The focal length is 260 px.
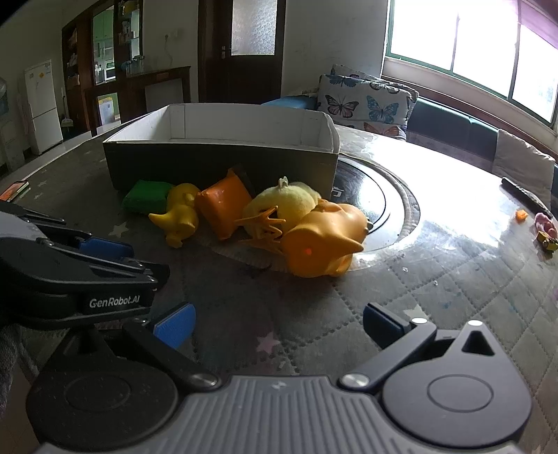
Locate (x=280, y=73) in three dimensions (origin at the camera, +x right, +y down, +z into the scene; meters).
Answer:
(0.014, -1.387, 1.812)

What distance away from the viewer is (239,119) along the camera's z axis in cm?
40.4

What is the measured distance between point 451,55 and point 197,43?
2462mm

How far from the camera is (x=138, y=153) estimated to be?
0.252 m

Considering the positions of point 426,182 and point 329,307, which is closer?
point 329,307

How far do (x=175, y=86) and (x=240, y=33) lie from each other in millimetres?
857

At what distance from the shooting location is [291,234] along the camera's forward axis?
18.0 cm

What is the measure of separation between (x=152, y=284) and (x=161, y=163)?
0.627 feet

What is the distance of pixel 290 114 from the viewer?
1.279ft

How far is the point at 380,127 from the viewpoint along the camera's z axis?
1.409m

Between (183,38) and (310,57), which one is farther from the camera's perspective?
(183,38)

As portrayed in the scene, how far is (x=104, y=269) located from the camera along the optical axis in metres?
0.099

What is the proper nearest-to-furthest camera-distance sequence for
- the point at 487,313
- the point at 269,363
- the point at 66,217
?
the point at 269,363
the point at 487,313
the point at 66,217

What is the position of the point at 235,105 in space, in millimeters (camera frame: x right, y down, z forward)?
(-73, -227, 389)

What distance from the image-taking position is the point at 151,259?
0.695ft

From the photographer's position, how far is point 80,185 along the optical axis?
1.042 ft

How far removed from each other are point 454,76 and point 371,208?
2.628 m

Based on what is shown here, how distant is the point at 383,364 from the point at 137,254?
8.74 inches

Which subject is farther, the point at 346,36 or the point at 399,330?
the point at 346,36

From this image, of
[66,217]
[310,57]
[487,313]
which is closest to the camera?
[487,313]

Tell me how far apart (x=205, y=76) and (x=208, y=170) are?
8.003ft

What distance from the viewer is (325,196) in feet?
0.907

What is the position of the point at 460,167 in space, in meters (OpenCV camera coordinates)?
(0.416, -0.171, 0.471)
